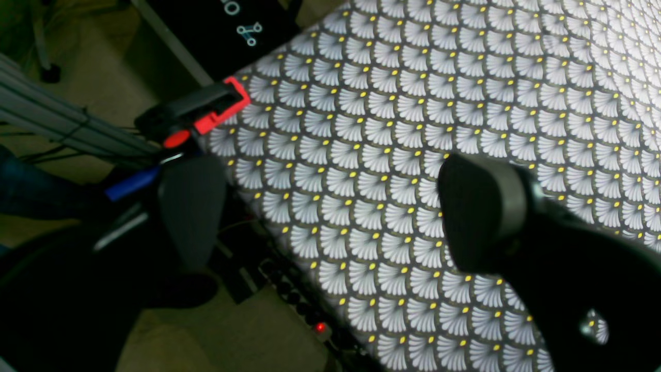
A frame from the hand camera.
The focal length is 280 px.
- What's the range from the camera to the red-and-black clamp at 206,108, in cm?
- 24.5 centimetres
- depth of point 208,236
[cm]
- 8.5 centimetres
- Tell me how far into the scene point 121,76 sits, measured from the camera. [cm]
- 105.6 centimetres
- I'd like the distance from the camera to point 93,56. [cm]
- 106.1 centimetres
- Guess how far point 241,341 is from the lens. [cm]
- 98.3 centimetres
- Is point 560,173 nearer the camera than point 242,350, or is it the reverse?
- Point 560,173
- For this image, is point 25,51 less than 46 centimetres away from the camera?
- No
